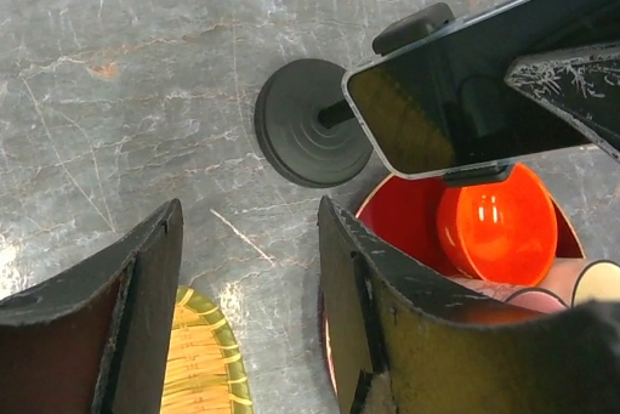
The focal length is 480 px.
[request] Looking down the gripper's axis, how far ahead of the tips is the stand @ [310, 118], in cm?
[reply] 19.5
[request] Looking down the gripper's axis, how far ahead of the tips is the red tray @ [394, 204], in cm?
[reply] 15.6
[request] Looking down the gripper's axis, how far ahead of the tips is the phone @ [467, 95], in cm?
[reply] 8.1
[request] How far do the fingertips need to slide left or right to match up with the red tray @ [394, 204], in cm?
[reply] right by 12.8
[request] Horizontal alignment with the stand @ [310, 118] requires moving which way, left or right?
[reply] right
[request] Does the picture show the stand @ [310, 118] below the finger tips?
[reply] no
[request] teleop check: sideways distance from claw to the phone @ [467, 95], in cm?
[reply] right by 10.2
